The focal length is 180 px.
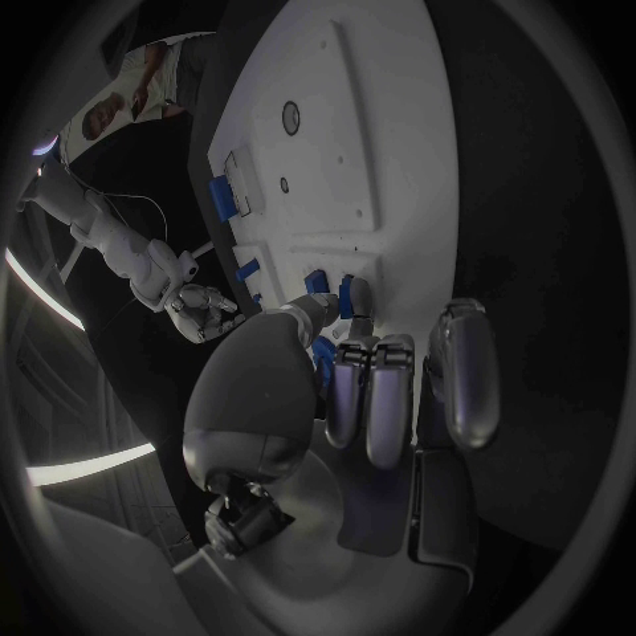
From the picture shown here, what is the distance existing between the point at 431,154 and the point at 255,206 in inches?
7.26

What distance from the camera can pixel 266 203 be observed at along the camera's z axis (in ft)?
0.624

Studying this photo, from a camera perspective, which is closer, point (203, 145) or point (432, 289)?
point (432, 289)

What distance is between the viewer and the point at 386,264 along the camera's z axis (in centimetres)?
11.8

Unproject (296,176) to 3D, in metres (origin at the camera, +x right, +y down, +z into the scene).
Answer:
(-0.019, -0.092, 0.127)

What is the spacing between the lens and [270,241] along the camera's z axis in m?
0.225

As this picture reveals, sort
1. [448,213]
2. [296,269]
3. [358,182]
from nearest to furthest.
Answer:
1. [448,213]
2. [358,182]
3. [296,269]

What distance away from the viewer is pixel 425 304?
0.107 metres

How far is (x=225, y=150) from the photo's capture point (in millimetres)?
198

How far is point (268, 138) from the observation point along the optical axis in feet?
0.411

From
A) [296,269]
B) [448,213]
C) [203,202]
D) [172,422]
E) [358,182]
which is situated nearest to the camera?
[448,213]

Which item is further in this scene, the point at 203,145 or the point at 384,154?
the point at 203,145

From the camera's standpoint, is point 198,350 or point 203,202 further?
point 198,350

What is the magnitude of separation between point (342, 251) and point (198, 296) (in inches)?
13.06

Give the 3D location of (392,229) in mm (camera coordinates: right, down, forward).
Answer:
(45, -45, 101)

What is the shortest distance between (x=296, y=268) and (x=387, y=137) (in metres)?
0.139

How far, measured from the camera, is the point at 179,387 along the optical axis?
3.461 feet

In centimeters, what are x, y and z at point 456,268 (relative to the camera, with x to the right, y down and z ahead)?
(8.1, -2.4, 8.6)

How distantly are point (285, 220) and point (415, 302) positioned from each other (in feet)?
0.436

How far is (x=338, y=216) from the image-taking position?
11.8 centimetres

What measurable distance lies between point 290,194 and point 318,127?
0.058 m

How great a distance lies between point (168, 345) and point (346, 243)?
138.4 cm

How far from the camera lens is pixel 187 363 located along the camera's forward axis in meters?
1.082
